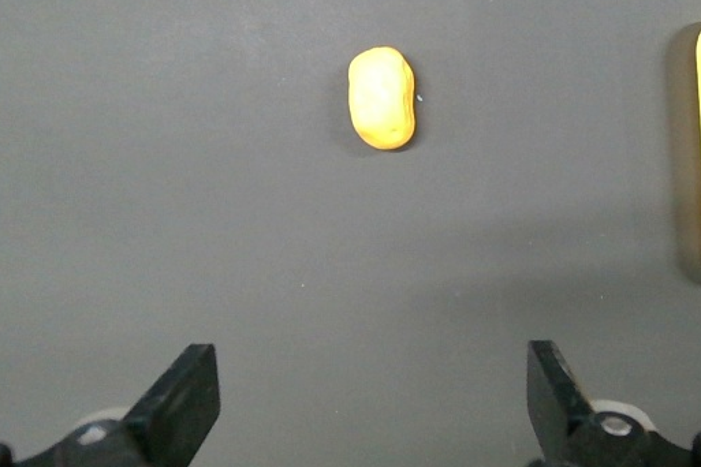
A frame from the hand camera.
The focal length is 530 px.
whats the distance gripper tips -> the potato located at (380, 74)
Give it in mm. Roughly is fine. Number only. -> 345
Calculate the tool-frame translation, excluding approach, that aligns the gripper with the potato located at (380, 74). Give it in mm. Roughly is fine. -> 14 left, 126 up
